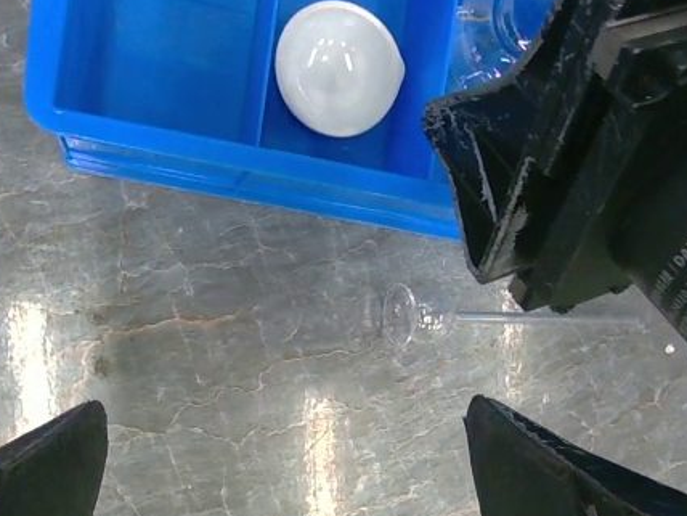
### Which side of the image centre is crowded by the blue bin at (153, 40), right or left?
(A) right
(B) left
B

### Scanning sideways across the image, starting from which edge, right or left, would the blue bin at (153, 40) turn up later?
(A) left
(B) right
B

